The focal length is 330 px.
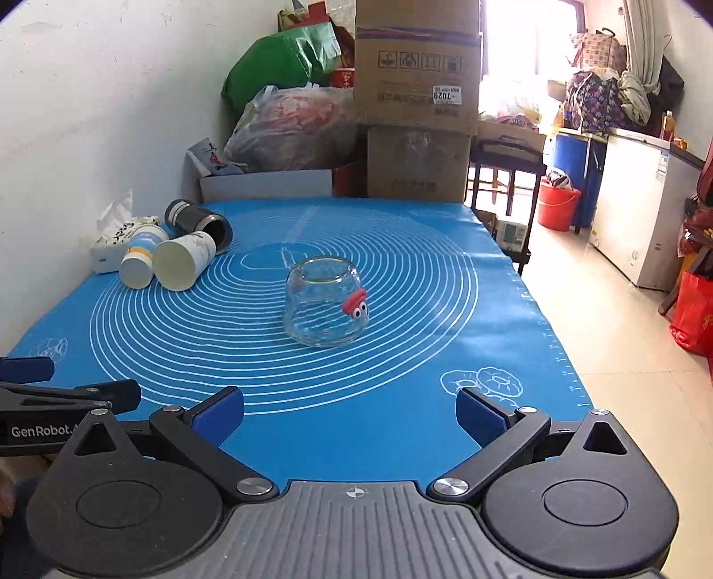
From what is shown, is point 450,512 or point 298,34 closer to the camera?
point 450,512

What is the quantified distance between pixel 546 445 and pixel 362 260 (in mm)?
387

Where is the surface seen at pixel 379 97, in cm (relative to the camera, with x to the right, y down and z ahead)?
(4.5, -44.0, 57.7)

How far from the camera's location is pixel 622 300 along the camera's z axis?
1256mm

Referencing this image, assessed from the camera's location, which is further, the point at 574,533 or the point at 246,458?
the point at 246,458

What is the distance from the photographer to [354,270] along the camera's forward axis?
297 millimetres

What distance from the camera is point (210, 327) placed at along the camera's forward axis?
12.67 inches

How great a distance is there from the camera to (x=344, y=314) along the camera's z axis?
0.940 ft

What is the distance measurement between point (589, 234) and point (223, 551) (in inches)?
106.55

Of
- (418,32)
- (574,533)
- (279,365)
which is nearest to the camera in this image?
(574,533)

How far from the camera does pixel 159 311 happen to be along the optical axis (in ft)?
1.131

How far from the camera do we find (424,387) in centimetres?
25.3

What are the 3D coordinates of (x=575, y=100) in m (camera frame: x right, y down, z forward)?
(1.497, -1.457, 1.571)

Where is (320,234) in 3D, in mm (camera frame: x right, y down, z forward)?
(-60, -129, 533)

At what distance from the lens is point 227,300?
0.363 m

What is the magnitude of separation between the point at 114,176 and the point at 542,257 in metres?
1.881

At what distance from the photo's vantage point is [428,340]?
0.995 feet

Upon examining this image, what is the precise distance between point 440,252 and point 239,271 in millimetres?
286

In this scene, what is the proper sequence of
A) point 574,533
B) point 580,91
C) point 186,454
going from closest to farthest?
point 574,533
point 186,454
point 580,91

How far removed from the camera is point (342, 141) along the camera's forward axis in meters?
0.779

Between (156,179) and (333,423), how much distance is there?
27.29 inches

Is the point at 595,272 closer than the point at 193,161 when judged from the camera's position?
No

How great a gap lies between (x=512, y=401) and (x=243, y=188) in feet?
2.449
